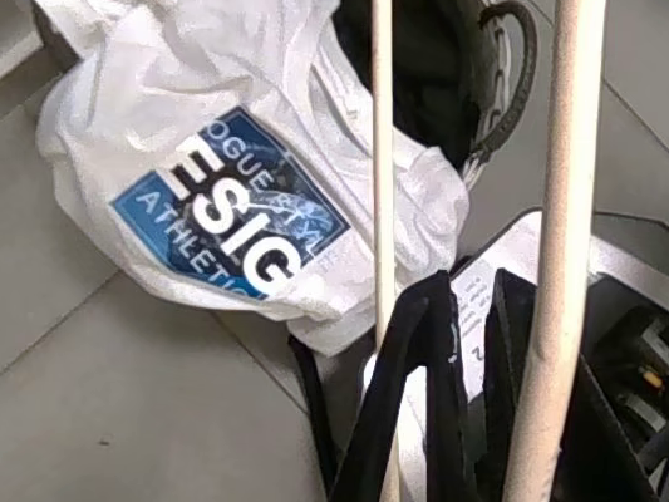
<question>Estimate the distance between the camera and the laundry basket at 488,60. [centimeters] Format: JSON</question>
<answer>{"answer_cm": 74.5}</answer>
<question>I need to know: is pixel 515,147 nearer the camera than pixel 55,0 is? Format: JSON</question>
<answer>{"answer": false}</answer>
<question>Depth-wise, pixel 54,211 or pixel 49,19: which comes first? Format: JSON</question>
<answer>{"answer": "pixel 49,19"}</answer>
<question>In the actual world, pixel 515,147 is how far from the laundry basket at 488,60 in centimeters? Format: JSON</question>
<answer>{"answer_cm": 36.8}</answer>
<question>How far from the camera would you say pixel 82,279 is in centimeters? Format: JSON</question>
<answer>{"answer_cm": 104.3}</answer>
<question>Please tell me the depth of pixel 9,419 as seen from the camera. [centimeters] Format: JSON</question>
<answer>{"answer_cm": 100.9}</answer>
